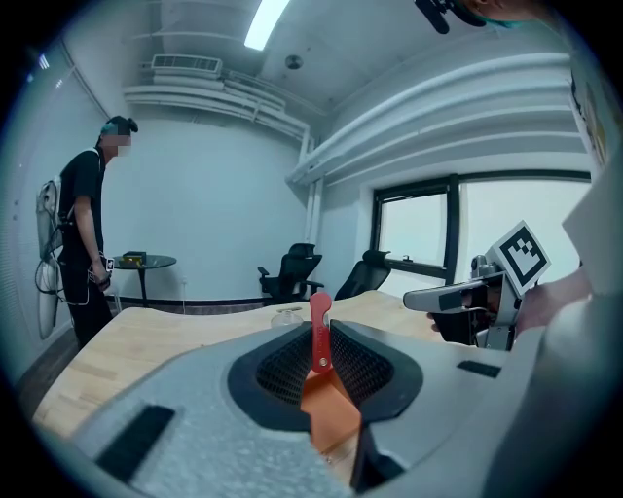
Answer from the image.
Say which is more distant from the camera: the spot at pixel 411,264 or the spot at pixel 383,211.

spot at pixel 383,211

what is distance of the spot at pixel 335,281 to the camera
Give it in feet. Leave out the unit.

6.2

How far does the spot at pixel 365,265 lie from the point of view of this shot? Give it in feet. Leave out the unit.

4.8

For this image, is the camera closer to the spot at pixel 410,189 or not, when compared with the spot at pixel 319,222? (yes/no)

yes

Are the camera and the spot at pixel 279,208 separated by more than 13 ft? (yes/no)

no

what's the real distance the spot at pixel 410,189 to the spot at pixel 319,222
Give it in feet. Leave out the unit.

4.3

